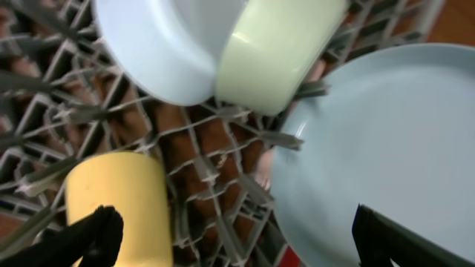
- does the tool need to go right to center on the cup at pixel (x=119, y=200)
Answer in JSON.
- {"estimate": false}
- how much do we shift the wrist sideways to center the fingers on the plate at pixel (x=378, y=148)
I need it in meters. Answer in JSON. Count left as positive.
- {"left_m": -0.117}
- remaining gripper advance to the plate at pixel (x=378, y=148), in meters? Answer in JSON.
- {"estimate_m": 0.102}
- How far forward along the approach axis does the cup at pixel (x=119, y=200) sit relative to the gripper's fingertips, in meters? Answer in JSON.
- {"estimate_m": 0.053}
